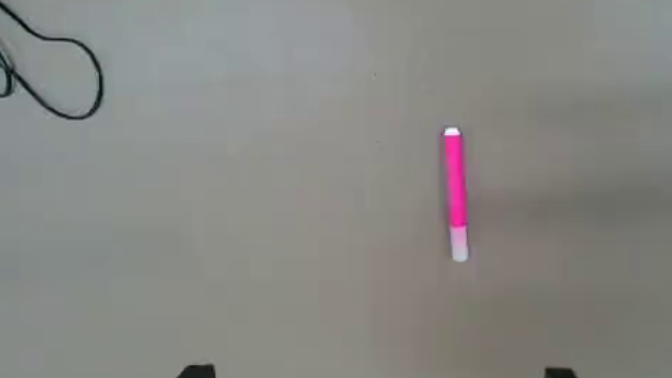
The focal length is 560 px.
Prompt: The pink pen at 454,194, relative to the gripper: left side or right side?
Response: Right

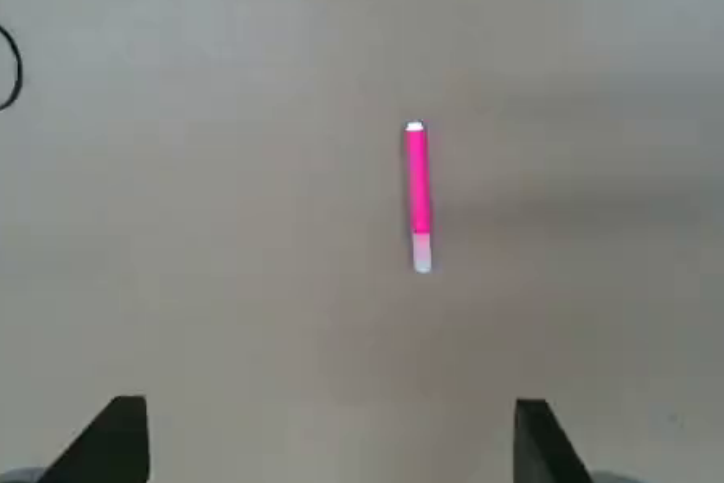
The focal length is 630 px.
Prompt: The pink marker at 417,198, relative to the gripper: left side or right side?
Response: Right

